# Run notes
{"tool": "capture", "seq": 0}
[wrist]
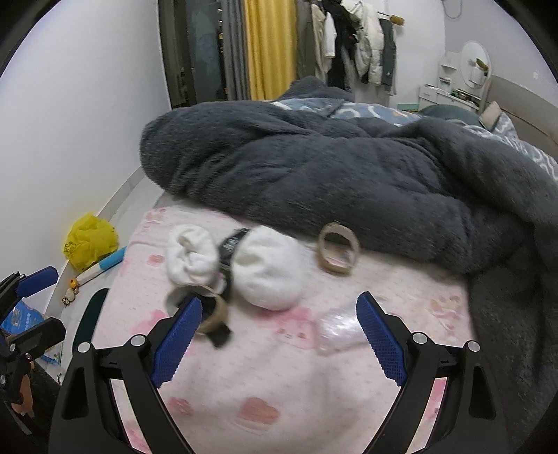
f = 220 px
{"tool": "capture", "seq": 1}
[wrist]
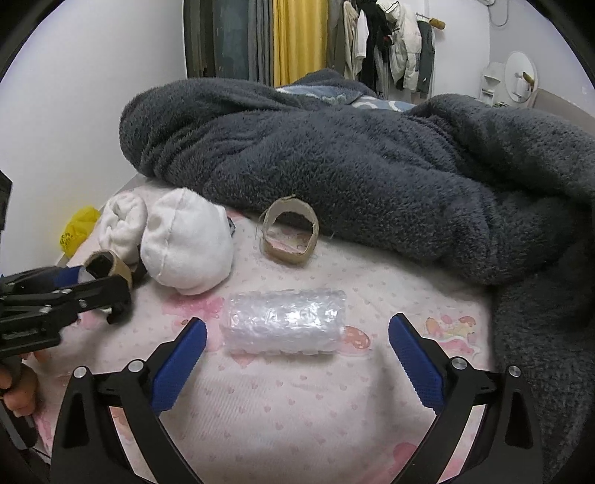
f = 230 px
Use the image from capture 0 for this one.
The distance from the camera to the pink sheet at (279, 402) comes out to 12.6 cm.
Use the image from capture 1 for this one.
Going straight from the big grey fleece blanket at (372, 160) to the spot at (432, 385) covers 16.3 cm.
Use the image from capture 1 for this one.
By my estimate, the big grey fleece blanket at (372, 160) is 16.8 cm from the camera.
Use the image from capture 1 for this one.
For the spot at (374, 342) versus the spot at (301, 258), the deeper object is the spot at (301, 258).
